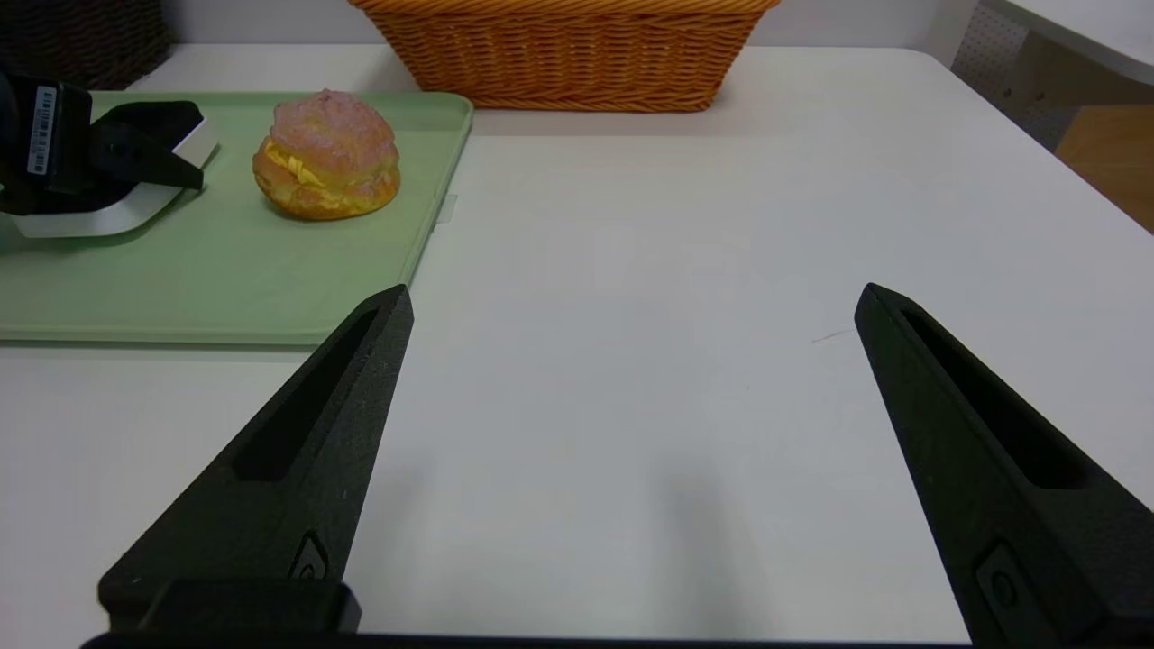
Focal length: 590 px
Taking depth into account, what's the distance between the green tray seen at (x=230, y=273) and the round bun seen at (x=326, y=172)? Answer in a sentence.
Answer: I get 7.3 centimeters.
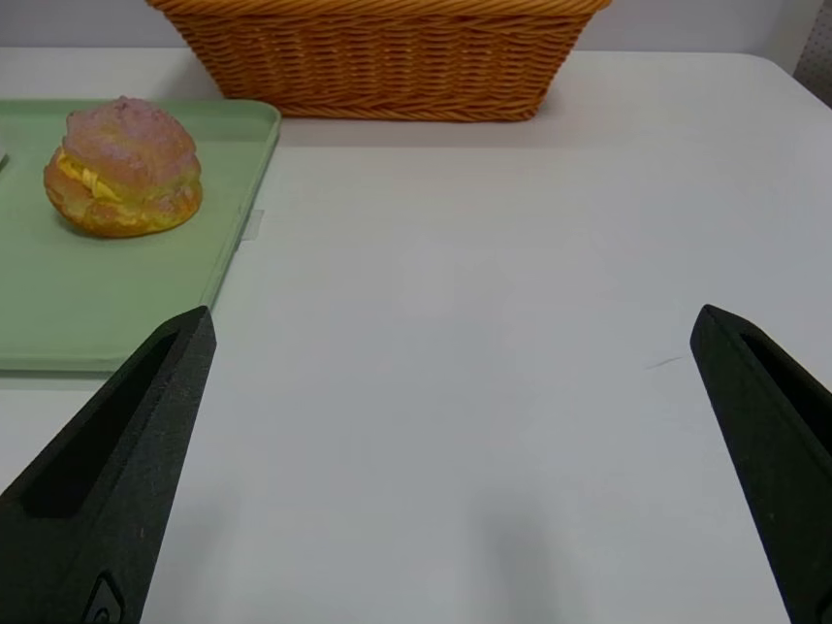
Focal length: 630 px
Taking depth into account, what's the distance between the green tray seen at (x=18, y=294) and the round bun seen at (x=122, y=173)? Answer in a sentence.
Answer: I get 7.7 centimeters.
